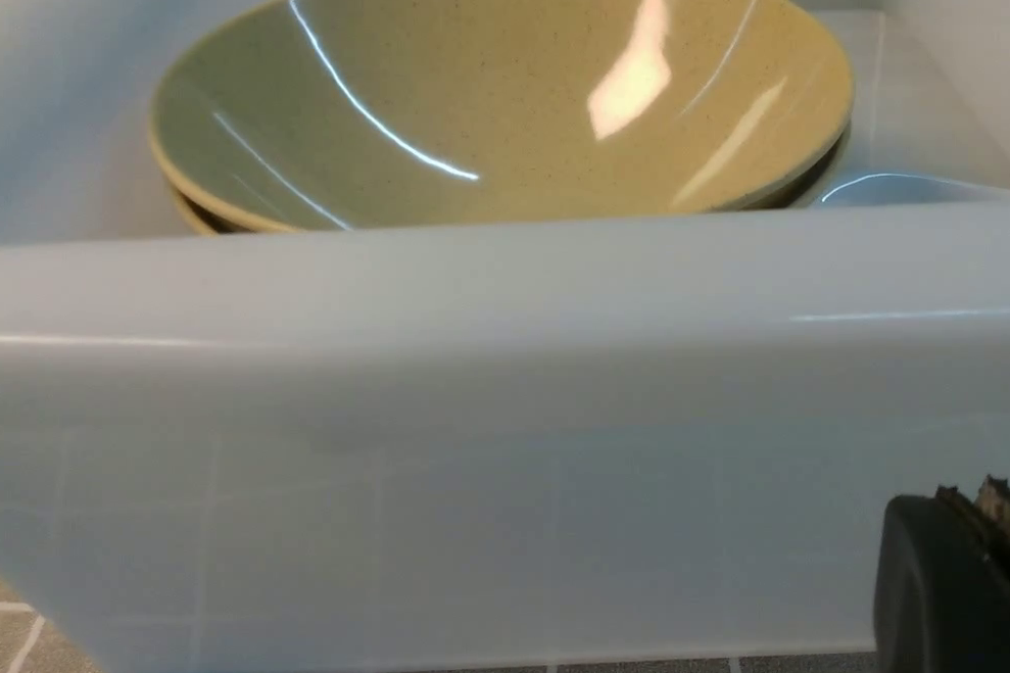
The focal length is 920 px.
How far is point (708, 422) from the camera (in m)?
0.155
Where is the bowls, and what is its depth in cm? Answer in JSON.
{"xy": [497, 94], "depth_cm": 38.7}
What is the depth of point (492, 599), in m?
0.208
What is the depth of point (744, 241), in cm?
14.7
